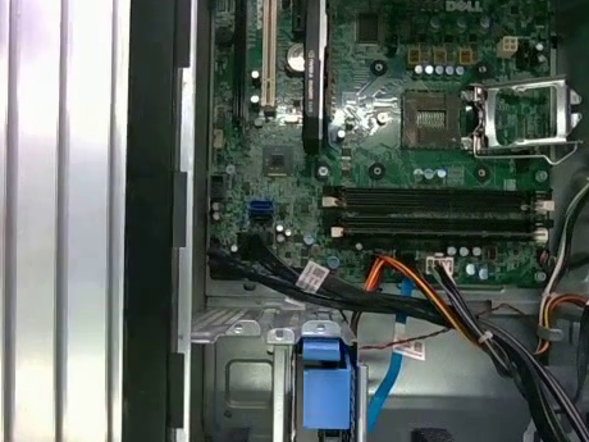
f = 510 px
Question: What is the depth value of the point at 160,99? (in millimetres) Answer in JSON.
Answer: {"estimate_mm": 213}

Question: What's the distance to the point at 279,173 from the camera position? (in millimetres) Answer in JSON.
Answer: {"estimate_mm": 366}

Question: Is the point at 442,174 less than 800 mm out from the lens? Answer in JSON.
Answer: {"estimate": true}

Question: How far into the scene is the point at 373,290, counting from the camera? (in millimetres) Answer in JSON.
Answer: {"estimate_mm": 317}

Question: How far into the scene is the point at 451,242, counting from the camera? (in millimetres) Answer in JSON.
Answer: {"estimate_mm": 356}

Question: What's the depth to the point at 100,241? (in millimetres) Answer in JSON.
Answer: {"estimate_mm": 387}

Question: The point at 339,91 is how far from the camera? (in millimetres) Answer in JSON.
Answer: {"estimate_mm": 372}

